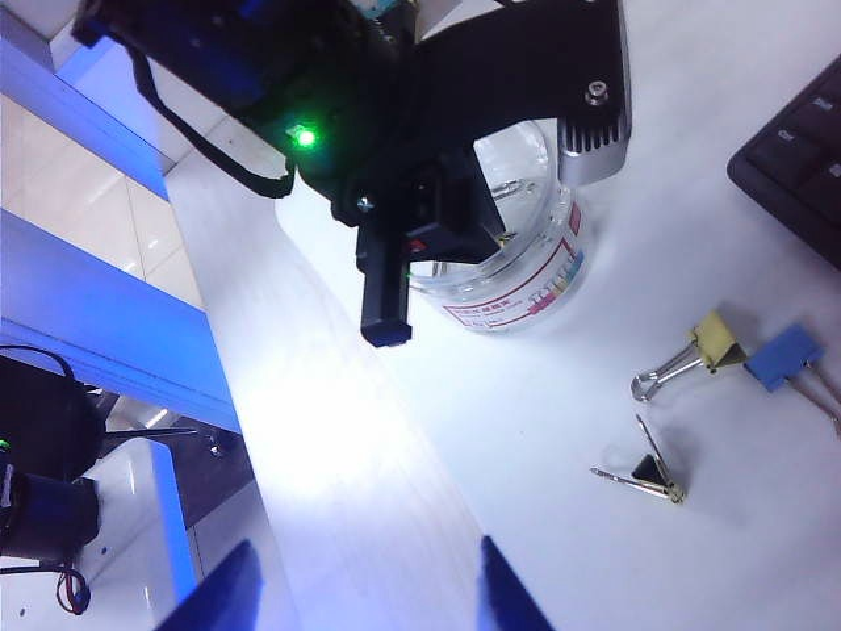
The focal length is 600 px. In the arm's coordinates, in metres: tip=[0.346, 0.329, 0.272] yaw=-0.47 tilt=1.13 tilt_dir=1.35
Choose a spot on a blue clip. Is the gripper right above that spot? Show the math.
Blue clip: at (786, 359)
Going straight down, the gripper lands at: (623, 617)
Offset right in the picture: about 0.080 m
Offset up in the picture: about 0.091 m
Picture right, in the arm's axes = (cos(yaw), sin(yaw)) = (cos(-0.47), sin(-0.47)) = (0.892, -0.453)
Picture up, in the arm's axes = (-sin(yaw), cos(yaw)) = (0.453, 0.892)
Move = offset right * picture right + offset up * picture up = 0.080 * (0.892, -0.453) + 0.091 * (0.453, 0.892) = (0.113, 0.045) m
New position = tip + move = (0.346, 0.329) + (0.113, 0.045) = (0.459, 0.374) m
Length of the move = sqrt(0.113^2 + 0.045^2) = 0.122 m
Lined up (within 0.02 m)? 0.122 >= 0.02, so no
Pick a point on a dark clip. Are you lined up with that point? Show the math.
Dark clip: at (649, 471)
Going straight down, the gripper lands at: (623, 617)
Offset right in the picture: about 0.023 m
Offset up in the picture: about 0.050 m
Picture right, in the arm's axes = (cos(yaw), sin(yaw)) = (cos(-0.47), sin(-0.47)) = (0.892, -0.453)
Picture up, in the arm's axes = (-sin(yaw), cos(yaw)) = (0.453, 0.892)
Move = offset right * picture right + offset up * picture up = 0.023 * (0.892, -0.453) + 0.050 * (0.453, 0.892) = (0.043, 0.034) m
New position = tip + move = (0.346, 0.329) + (0.043, 0.034) = (0.389, 0.363) m
Length of the move = sqrt(0.043^2 + 0.034^2) = 0.055 m
Lined up (within 0.02 m)? 0.055 >= 0.02, so no
